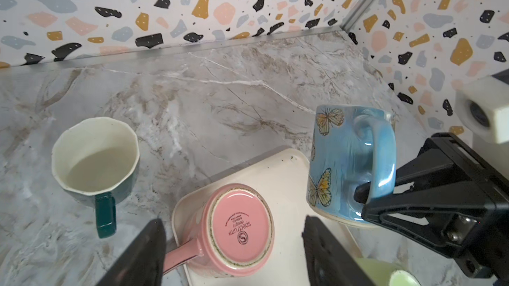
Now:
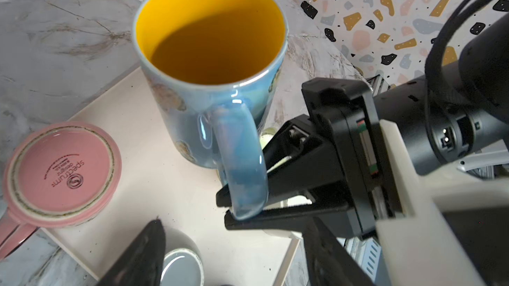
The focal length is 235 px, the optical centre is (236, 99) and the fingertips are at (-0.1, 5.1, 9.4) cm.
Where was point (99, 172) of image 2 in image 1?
[259, 238]
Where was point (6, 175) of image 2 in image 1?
[206, 212]
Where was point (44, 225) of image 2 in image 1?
[218, 265]
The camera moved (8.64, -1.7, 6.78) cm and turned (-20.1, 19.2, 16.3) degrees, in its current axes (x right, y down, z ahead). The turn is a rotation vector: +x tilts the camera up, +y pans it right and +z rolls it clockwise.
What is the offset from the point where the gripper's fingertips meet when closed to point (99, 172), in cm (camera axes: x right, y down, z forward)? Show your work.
In image 1: (259, 238)
Lens distortion: small
Without the rotation = (259, 238) rotated by (20.1, -19.2, -16.3) degrees = (205, 143)
Disparity in x = 205 − 99 = 106 px
Pixels from centre = 205 − 236 = -31 px
Depth = (focal length × move right − pixels from centre × move ahead) / disparity = (235 × 8.64 − (-31) × 6.78) / 106 = (2030.4 − (-210.18)) / 106 = 2240.58 / 106 = 21.1 cm
Right of the camera ≈ -12.3 cm
Down from the camera ≈ 6.2 cm
From the fingertips = (right, down, depth) − fingertips = (-12.3, 6.2, 21.1) − (-0.1, 5.1, 9.4) = (-12.2, 1.1, 11.7) cm
Between the fingers? no
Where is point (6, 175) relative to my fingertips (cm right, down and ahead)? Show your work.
In image 1: (206, 212)
Lens distortion: small
Without the rotation = (206, 212) rotated by (20.1, -19.2, -16.3) degrees = (150, 142)
Disparity in x = 150 − 6 = 144 px
Pixels from centre = 150 − 236 = -86 px
Depth = (focal length × move right − pixels from centre × move ahead) / disparity = (235 × 8.64 − (-86) × 6.78) / 144 = (2030.4 − (-583.08)) / 144 = 2613.48 / 144 = 18.1 cm
Right of the camera ≈ -17.8 cm
Down from the camera ≈ 5.5 cm
From the fingertips = (right, down, depth) − fingertips = (-17.8, 5.5, 18.1) − (-0.1, 5.1, 9.4) = (-17.7, 0.4, 8.7) cm
Between the fingers? no
